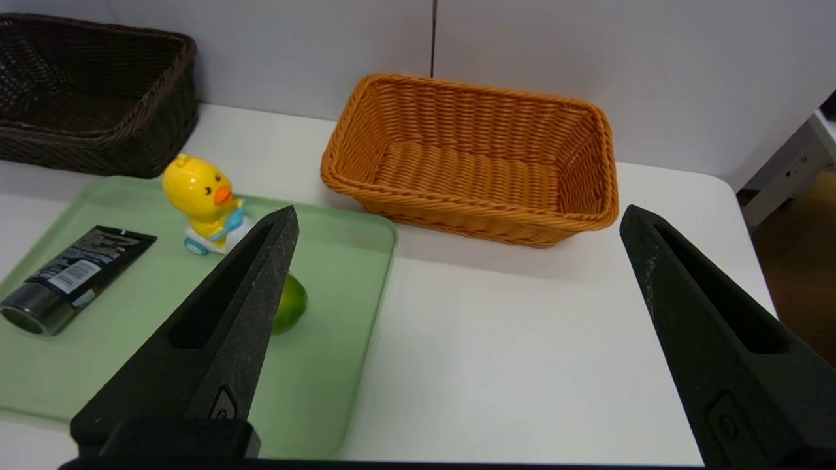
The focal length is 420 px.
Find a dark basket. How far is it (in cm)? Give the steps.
Pixel: (96, 79)
Edge pixels: (85, 172), (104, 24)
Size in pixels = sqrt((104 - 85)^2 + (172 - 24)^2) = 149 px
Physical size: about 19.3 cm
Depth = focal length * physical size / size in pixels = 420 * 19.3 / 149 = 54.4 cm
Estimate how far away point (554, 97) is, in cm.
50.0
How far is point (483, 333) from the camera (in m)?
0.416
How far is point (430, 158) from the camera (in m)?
0.546
